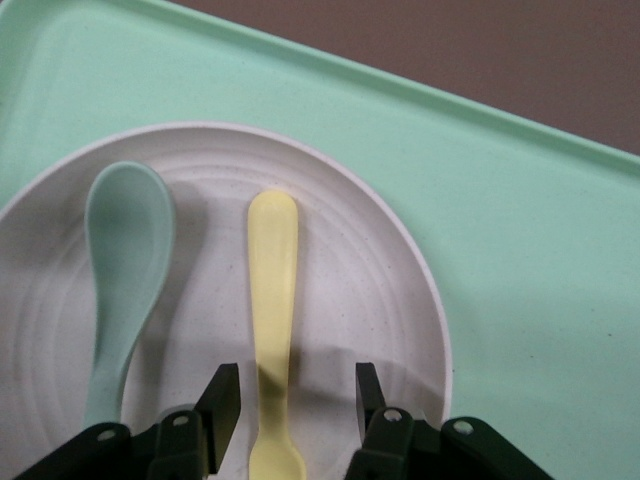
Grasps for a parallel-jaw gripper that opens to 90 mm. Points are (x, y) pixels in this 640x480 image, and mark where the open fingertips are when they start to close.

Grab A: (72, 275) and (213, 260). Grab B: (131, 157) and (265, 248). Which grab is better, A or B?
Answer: A

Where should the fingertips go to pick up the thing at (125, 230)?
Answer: [[74, 287], [202, 288]]

